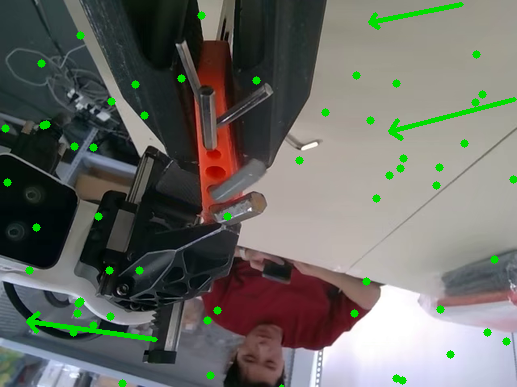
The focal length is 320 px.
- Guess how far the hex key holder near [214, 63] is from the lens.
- 0.066 m
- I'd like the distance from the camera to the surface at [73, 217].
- 0.144 m
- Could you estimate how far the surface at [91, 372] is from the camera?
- 1.215 m
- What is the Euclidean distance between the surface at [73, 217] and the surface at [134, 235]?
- 0.031 m
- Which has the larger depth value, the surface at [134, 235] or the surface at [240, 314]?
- the surface at [240, 314]
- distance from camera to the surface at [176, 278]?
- 0.103 m
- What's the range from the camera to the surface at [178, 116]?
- 0.067 m
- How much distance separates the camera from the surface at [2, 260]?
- 0.123 m
